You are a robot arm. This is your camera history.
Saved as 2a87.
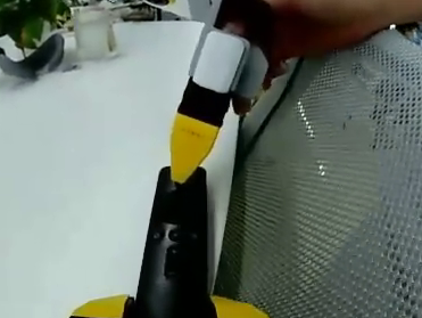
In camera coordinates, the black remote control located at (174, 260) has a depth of 111 mm.
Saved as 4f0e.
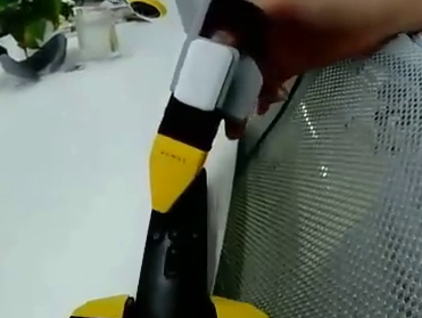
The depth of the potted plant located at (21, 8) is 347 mm.
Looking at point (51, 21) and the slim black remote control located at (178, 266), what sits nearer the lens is the slim black remote control located at (178, 266).
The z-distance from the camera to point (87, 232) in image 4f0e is 148 mm.
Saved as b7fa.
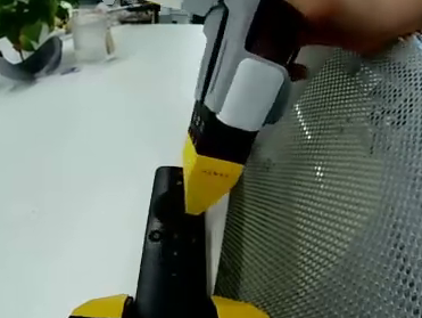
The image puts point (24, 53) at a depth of 432 mm.
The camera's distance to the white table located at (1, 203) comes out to 154 mm.
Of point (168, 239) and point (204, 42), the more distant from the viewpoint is point (204, 42).
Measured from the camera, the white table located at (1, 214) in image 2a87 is 146 mm away.
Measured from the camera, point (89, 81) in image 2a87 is 386 mm away.
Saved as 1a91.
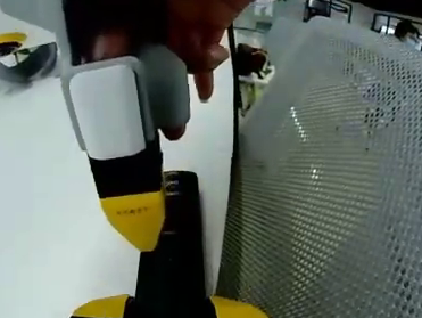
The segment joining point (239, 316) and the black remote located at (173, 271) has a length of 45 mm.
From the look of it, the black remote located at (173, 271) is 112 mm from the camera.
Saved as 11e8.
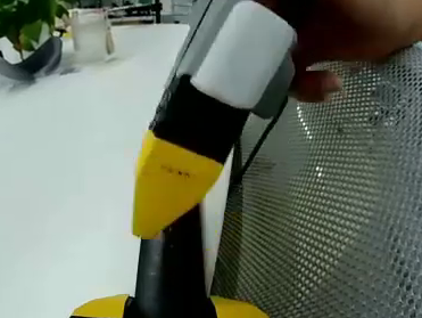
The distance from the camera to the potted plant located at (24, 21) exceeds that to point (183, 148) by 297 mm.
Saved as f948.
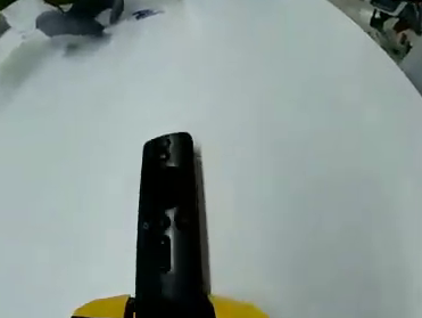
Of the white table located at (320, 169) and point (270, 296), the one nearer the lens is point (270, 296).
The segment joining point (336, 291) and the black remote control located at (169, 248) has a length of 106 mm.
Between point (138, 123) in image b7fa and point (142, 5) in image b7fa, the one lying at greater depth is point (142, 5) in image b7fa.
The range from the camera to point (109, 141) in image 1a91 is 68 mm.
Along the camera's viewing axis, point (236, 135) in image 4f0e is 173 mm out.
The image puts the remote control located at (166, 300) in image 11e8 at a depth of 97 mm.
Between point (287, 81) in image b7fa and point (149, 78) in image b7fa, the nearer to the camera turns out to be point (287, 81) in image b7fa.
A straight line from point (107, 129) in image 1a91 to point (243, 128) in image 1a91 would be 197 mm long.
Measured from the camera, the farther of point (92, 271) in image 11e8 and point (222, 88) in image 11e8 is point (92, 271) in image 11e8.
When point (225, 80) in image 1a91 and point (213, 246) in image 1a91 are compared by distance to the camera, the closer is point (213, 246) in image 1a91.
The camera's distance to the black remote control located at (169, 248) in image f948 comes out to 115 mm.
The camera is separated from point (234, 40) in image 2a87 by 111 mm.
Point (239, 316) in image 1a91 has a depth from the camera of 80 mm.
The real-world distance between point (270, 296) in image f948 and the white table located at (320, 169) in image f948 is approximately 96 mm.
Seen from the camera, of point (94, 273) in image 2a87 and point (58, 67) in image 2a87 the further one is point (58, 67) in image 2a87.
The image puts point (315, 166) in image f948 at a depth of 168 mm.
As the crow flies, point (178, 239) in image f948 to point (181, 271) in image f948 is 17 mm.
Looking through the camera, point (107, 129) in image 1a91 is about 65 mm away.
